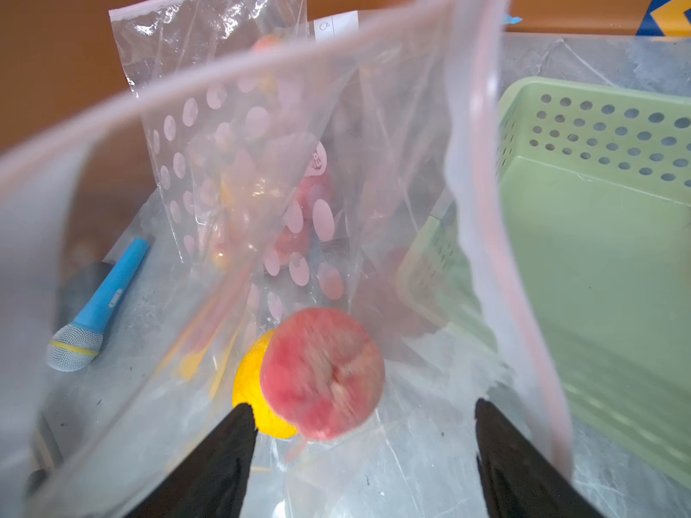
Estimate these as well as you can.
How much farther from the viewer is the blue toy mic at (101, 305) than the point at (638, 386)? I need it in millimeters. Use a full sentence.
Depth-wise, the blue toy mic at (101, 305) exceeds the point at (638, 386) by 219 mm.
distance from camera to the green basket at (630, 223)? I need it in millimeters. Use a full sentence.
The distance between the lens and the green basket at (630, 223) is 232 mm.
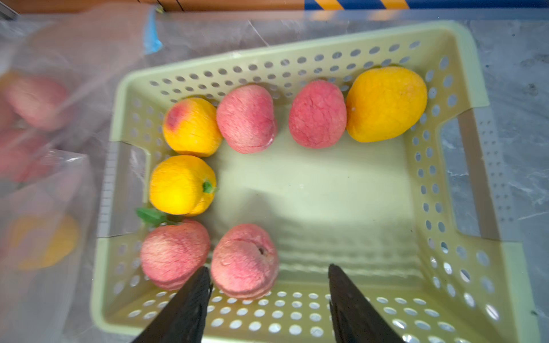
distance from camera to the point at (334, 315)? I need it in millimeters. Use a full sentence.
The distance between the lens and the point at (334, 315) is 89 mm.
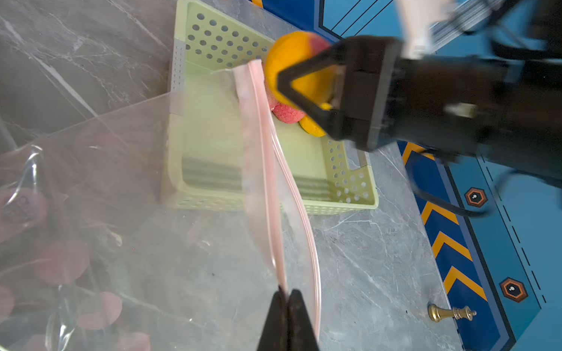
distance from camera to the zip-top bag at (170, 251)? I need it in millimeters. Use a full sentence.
The distance between the lens and the zip-top bag at (170, 251) is 263 mm.
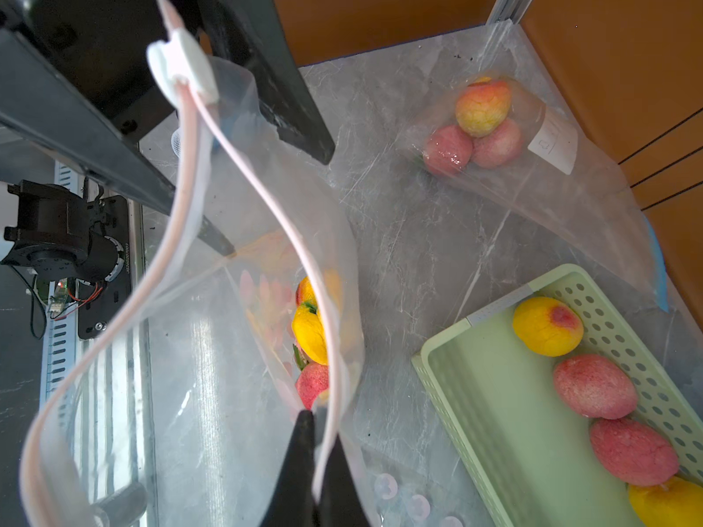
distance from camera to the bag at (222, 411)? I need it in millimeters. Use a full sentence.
The distance between the lens and the bag at (222, 411) is 363 mm.
